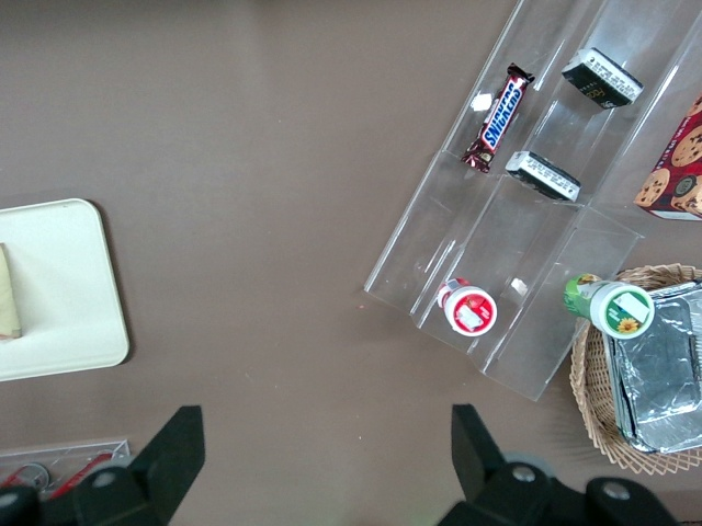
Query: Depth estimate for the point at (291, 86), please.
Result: 59.8 centimetres
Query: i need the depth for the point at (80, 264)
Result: 62.5 centimetres
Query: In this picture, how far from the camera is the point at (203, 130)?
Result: 60.5 centimetres
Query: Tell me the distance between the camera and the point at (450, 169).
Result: 60.6 centimetres
